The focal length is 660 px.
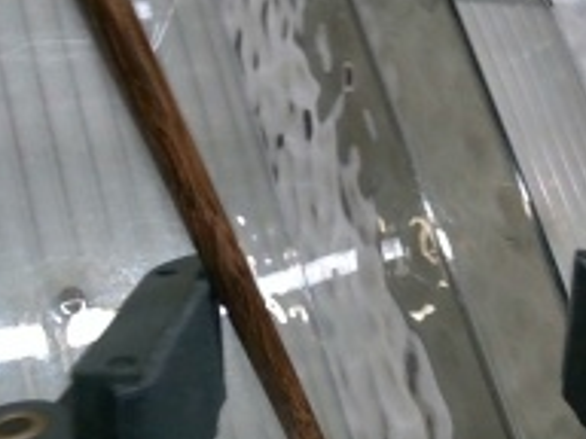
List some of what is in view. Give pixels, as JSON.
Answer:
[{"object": "brown stick", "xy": [199, 214]}]

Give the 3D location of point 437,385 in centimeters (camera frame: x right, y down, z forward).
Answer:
(3.7, 4.2, 16.4)

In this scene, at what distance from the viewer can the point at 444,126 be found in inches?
7.90

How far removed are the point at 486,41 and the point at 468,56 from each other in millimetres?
132

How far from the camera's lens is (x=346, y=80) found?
0.18m

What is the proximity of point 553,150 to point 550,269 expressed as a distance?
0.483ft

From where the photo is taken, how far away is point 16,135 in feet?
0.68

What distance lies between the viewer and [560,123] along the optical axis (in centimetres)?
30.9

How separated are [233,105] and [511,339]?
0.12m

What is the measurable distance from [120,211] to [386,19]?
106 millimetres

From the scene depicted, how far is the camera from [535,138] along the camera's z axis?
0.975ft

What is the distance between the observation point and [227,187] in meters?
0.23

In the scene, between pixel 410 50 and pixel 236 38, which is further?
pixel 236 38

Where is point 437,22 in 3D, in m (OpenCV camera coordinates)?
(0.044, -0.059, 0.199)

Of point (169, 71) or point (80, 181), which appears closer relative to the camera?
point (80, 181)

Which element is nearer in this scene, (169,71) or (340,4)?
(340,4)

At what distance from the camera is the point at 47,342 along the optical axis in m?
0.19

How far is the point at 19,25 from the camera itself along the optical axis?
0.22 metres
